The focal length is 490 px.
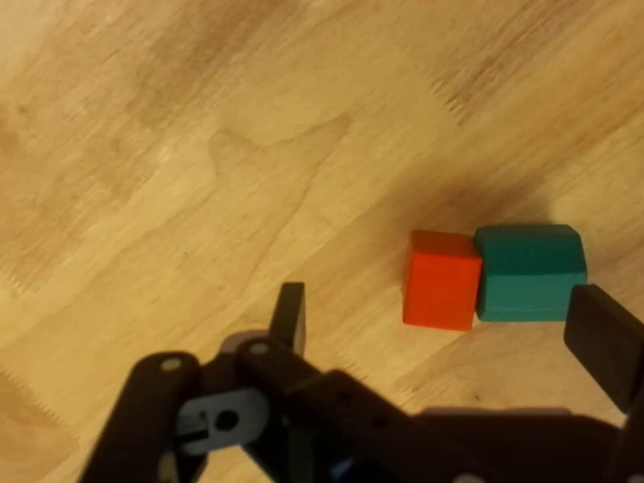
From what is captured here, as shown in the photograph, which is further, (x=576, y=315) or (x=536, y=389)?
(x=536, y=389)

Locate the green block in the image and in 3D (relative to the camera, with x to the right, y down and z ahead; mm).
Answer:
(528, 274), at (78, 13, 183)

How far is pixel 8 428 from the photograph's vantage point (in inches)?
11.50

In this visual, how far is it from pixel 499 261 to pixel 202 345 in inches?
6.10

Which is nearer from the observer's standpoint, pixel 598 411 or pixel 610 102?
pixel 610 102

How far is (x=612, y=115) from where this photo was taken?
0.643 feet

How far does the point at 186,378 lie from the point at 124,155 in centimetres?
15.9

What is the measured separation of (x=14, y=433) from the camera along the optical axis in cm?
29.3

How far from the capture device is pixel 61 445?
291 millimetres

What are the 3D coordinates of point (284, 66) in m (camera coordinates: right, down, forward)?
(-0.016, -0.074, 0.211)

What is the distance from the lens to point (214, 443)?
115 millimetres

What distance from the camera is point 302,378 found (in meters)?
0.100

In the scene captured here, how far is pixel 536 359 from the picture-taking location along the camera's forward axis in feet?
0.762

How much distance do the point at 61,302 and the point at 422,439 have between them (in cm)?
23.8

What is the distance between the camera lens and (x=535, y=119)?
20.1 centimetres

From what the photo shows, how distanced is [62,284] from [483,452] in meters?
0.238

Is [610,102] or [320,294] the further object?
[320,294]

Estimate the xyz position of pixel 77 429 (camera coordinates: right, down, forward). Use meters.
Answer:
(-0.139, 0.107, 0.285)
